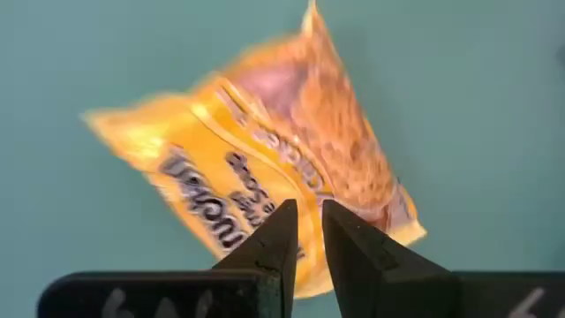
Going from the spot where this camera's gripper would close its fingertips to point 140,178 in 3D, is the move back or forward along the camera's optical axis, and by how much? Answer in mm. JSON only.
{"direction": "forward", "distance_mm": 56}

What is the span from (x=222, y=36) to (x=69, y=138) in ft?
0.330

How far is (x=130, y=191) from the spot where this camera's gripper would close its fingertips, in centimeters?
11.6

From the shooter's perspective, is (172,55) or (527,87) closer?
(172,55)

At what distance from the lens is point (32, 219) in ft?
0.527

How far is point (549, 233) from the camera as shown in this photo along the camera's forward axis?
0.228 meters

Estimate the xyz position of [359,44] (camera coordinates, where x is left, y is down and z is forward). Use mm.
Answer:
(-45, -71, 171)

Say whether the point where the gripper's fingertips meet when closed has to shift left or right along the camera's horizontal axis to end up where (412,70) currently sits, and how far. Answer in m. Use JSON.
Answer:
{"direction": "right", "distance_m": 0.071}

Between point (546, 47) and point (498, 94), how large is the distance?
0.146 ft

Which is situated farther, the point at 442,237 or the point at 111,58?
the point at 442,237

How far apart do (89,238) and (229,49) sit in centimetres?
13.8

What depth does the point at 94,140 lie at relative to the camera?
0.517 ft

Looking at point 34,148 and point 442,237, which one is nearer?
point 34,148

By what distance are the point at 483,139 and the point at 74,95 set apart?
0.845 ft

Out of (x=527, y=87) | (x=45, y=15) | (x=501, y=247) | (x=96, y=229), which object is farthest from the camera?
(x=501, y=247)

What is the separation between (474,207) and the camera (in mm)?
210

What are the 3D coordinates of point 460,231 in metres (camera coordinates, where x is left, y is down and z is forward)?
(-0.132, 0.052, 0.213)

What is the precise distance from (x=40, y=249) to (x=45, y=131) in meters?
0.070

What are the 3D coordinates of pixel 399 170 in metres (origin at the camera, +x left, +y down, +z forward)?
(-0.078, 0.006, 0.193)

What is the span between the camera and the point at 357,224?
8.2cm

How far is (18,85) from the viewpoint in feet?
0.480

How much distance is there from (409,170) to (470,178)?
5.0 cm

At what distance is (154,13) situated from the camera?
15.0cm

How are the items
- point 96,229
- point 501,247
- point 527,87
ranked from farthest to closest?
point 501,247
point 527,87
point 96,229

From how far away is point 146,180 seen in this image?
0.167 m

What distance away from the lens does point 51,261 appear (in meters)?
0.167

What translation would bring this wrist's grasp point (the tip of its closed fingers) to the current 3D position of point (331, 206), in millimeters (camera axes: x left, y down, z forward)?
(-6, -4, -11)
